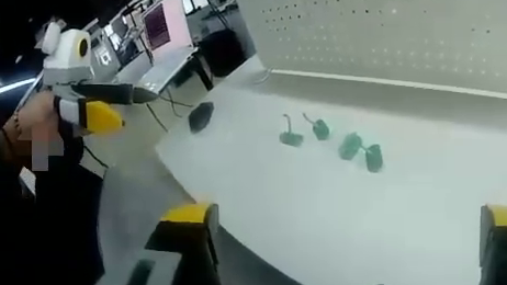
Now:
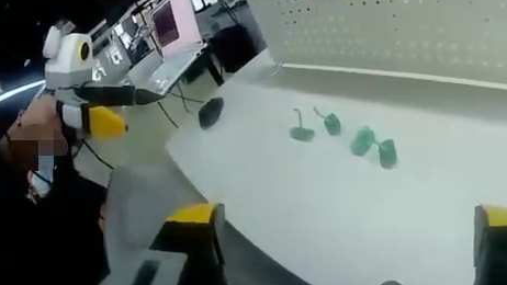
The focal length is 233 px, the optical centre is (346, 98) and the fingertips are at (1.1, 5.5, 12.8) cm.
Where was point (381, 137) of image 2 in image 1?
[368, 142]
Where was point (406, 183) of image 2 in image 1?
[393, 189]
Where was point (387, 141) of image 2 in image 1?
[374, 146]
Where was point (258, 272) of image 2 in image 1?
[251, 276]
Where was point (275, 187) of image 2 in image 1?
[266, 191]
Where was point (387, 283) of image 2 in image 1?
out of view
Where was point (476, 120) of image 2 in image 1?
[462, 126]
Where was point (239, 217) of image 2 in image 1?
[231, 221]
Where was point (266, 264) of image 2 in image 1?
[258, 267]
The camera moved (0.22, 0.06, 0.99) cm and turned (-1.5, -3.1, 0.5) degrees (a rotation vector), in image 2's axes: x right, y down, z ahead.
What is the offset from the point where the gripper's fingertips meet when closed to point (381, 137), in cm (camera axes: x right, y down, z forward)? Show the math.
Same point in image 1: (368, 142)
Lens distortion: small
Without the rotation = (368, 142) rotated by (1.5, 3.1, -0.5) degrees = (381, 136)
Disparity in y = 136 − 137 = -1 px, too small to triangulate
Depth ≈ 34.3 cm
Right of the camera ≈ 5.3 cm
Down from the camera ≈ 5.8 cm
From the fingertips = (right, down, depth) − fingertips = (5.3, 5.8, 34.3) − (1.1, 5.5, 12.8) = (4.2, 0.3, 21.5) cm
Between the fingers? no
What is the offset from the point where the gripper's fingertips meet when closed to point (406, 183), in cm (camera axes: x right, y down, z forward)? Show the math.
Same point in image 1: (393, 189)
Lens distortion: small
Without the rotation = (393, 189) rotated by (1.5, 3.1, -0.5) degrees = (407, 183)
Disparity in x = 407 − 406 = 1 px, too small to triangulate
Depth ≈ 27.2 cm
Right of the camera ≈ 7.5 cm
Down from the camera ≈ 10.7 cm
From the fingertips = (right, down, depth) − fingertips = (7.5, 10.7, 27.2) − (1.1, 5.5, 12.8) = (6.4, 5.2, 14.4) cm
Between the fingers? no
